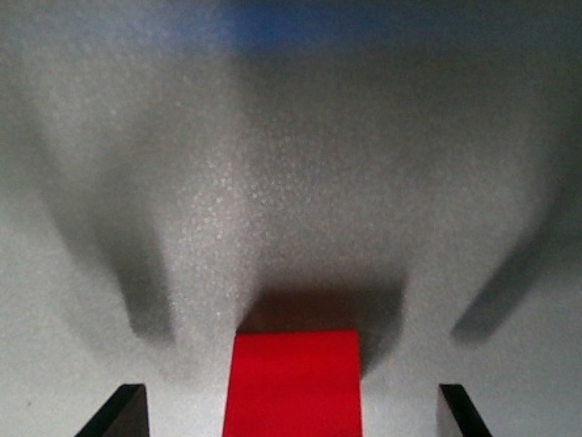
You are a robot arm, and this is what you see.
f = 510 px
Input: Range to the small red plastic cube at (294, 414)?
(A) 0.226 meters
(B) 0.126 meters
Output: (B) 0.126 meters
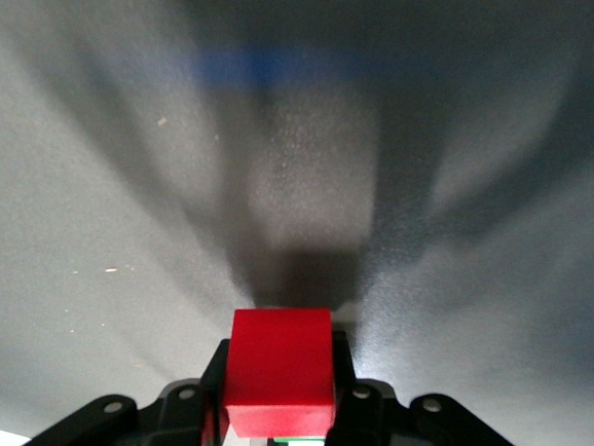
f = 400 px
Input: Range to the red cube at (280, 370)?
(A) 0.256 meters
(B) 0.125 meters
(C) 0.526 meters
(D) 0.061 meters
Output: (B) 0.125 meters
